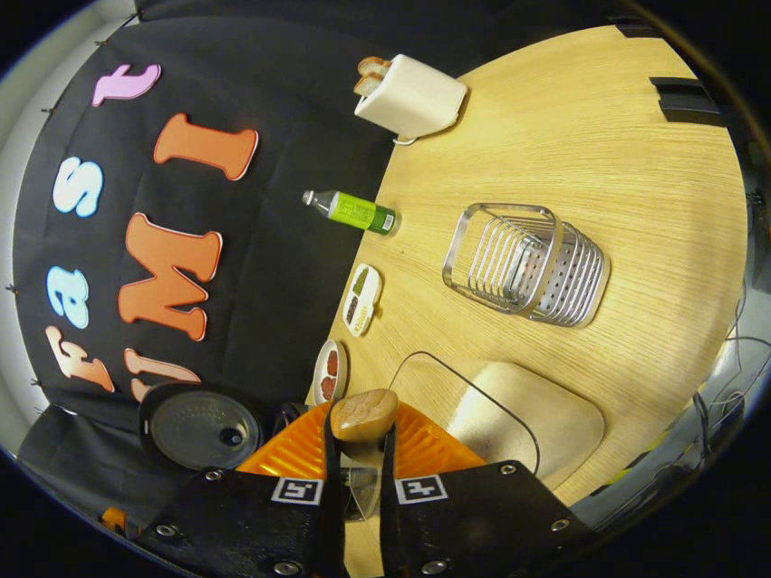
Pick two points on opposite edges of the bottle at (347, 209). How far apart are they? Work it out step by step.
Real size ≈ 17.6 cm
Edges: (303, 196), (395, 223)
Size in the image = sqrt((395 - 303)^2 + (223 - 196)^2) = 96 px
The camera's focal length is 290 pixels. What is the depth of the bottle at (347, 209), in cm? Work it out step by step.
Depth = focal length * real size / size in the image = 290 * 17.6 / 96 = 53.2 cm
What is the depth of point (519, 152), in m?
0.25
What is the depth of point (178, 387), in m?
0.36
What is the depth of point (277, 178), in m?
0.67
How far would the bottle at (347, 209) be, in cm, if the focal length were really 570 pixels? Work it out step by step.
Depth = focal length * real size / size in the image = 570 * 17.6 / 96 = 104.5 cm
